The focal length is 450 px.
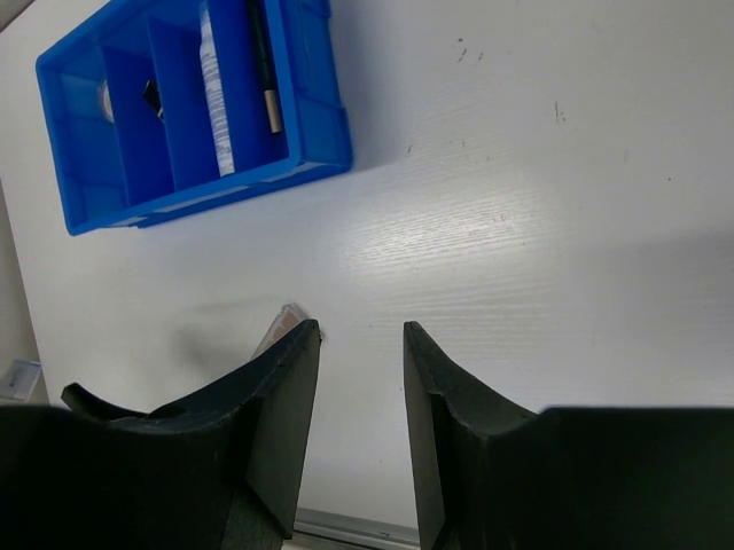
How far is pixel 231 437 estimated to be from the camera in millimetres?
66

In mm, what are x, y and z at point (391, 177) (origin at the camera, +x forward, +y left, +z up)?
(384, -12, 81)

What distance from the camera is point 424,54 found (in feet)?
1.167

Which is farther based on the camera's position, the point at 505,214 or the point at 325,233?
the point at 325,233

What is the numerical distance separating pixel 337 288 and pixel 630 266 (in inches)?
9.61

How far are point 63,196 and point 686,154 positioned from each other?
1.915 ft

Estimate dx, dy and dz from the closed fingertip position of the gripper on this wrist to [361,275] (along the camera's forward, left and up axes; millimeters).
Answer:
(263, 8, 16)

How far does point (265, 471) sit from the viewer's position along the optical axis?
0.085 m

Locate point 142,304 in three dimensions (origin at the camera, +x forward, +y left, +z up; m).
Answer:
(0.590, 0.309, -0.043)

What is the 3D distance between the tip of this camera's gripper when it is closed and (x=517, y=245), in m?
0.223

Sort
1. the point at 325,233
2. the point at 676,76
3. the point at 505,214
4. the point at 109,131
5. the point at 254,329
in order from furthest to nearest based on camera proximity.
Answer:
the point at 109,131 → the point at 254,329 → the point at 325,233 → the point at 505,214 → the point at 676,76

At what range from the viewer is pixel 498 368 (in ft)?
1.177

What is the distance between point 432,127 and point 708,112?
0.182 m

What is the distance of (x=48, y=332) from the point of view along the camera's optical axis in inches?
28.77

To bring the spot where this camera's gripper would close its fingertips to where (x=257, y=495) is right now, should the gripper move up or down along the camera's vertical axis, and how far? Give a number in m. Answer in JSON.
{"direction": "down", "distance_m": 0.021}

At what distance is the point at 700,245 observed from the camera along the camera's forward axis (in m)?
0.282

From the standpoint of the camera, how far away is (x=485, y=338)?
0.361 meters

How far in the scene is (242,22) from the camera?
412 millimetres

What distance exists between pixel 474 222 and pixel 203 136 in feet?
0.934

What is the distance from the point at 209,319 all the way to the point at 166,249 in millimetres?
107

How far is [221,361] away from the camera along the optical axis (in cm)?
52.4

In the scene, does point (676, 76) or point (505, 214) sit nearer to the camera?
point (676, 76)

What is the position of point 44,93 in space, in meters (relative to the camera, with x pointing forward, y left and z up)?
(0.486, 0.364, 0.195)

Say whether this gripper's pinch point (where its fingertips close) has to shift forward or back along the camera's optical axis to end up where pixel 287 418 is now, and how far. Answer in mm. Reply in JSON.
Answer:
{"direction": "back", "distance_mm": 45}

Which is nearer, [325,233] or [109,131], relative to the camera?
[325,233]

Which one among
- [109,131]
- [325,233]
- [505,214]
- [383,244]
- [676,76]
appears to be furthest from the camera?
[109,131]

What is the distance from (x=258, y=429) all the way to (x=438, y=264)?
0.304m
